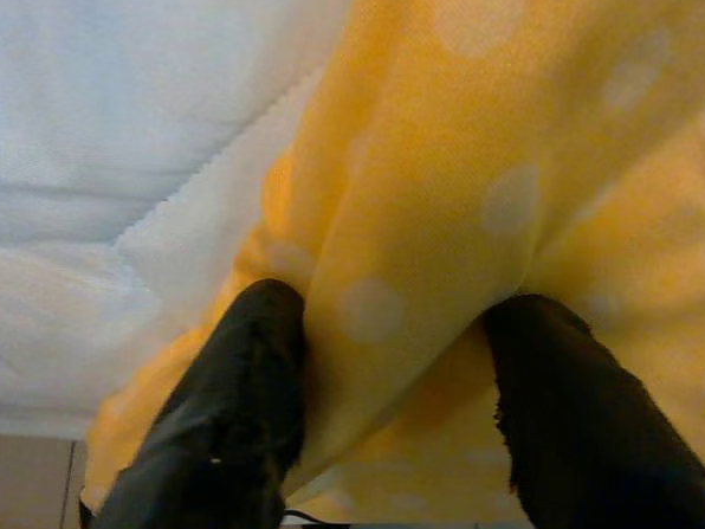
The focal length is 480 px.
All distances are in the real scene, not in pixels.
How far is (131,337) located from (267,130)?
0.064 m

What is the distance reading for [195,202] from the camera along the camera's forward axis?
0.097 meters

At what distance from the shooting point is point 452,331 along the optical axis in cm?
7.9

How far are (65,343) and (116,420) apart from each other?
26 millimetres

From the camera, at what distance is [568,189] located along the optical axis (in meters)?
0.075

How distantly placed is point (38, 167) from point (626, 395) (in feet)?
0.352

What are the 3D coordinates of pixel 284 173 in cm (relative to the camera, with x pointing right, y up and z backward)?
(-1.3, 1.7, -9.1)

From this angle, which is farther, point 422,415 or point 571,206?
point 422,415

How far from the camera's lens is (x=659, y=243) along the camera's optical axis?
0.275 ft

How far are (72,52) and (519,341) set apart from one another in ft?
0.287

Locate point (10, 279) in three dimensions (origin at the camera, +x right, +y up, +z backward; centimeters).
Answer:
(-7.7, -0.3, -11.1)

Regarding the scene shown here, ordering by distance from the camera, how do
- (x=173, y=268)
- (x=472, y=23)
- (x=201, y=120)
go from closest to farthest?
(x=472, y=23) → (x=201, y=120) → (x=173, y=268)

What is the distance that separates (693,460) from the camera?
61 millimetres

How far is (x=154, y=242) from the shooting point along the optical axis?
10.4cm

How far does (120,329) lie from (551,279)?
97 mm

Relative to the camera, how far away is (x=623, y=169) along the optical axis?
7.7 centimetres

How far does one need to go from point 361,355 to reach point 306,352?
0.033 feet

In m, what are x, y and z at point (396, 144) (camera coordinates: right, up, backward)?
(0.006, 0.017, -0.067)

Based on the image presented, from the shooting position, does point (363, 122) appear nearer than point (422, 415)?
Yes

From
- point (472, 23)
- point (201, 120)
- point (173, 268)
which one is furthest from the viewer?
point (173, 268)

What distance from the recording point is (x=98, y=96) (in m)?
0.087

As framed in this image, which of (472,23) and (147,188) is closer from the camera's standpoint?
(472,23)

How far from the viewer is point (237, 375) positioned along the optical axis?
6.5 cm
